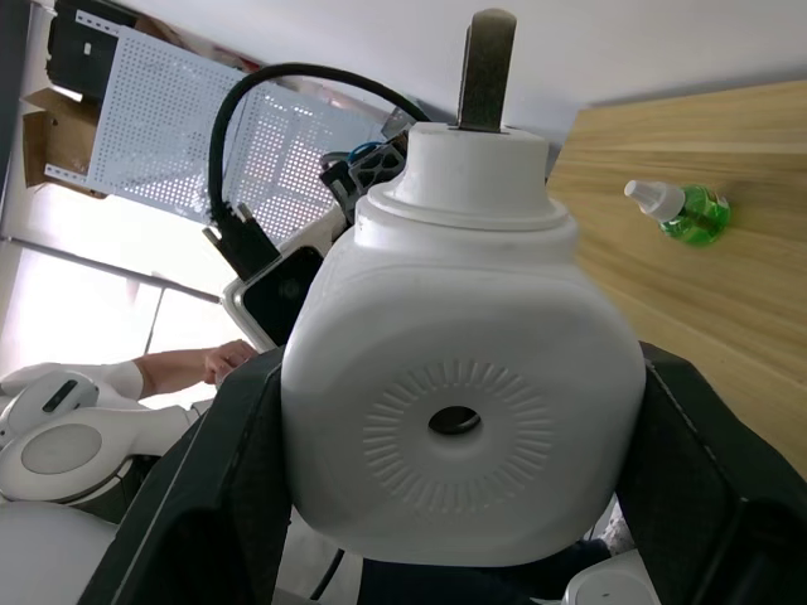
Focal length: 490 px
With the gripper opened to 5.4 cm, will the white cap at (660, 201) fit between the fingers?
Yes
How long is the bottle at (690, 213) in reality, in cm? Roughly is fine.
8 cm
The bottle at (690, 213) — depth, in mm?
379 mm
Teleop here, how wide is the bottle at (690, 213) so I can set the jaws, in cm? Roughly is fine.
4 cm
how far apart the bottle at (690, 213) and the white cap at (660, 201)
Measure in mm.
26 mm
